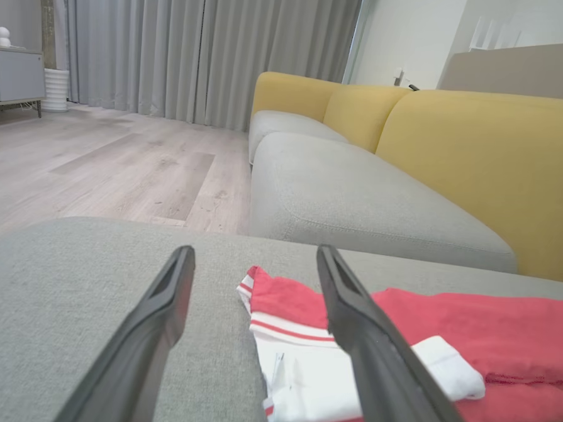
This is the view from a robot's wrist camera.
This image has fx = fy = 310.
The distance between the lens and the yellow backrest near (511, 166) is 84 centimetres.
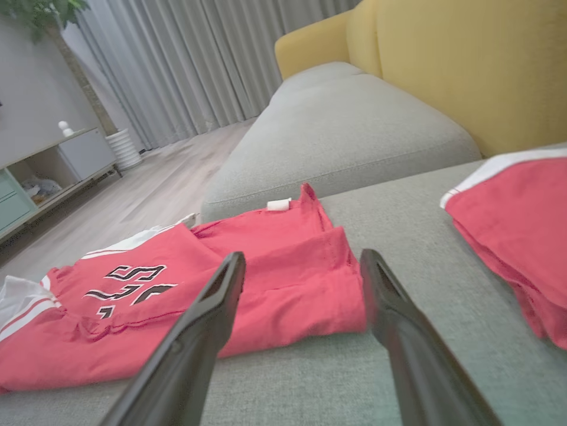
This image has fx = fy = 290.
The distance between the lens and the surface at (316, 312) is 17 centimetres.
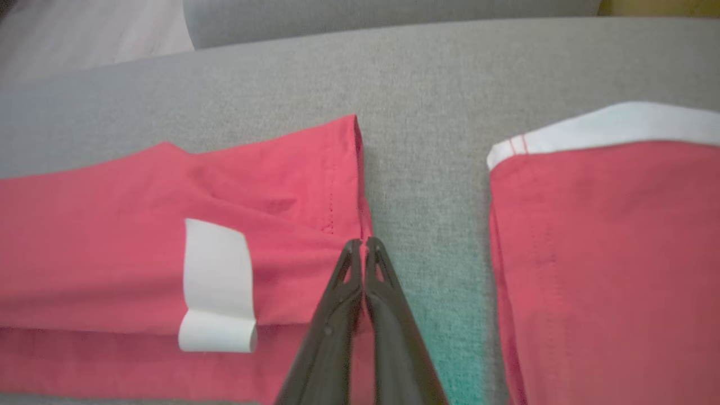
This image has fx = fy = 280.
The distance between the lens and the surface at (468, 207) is 13 centimetres.
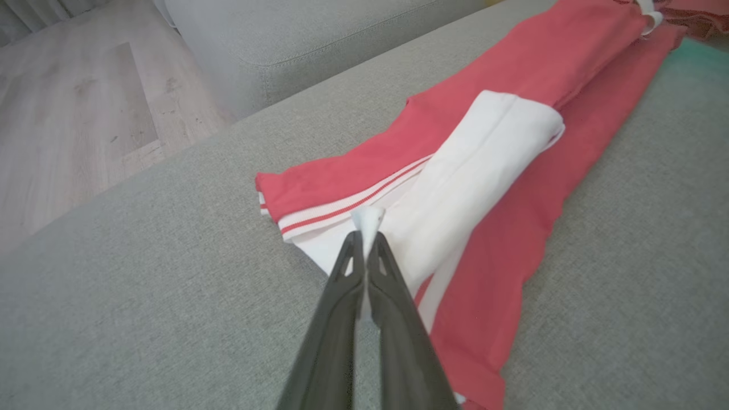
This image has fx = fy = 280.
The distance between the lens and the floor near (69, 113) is 114 centimetres.
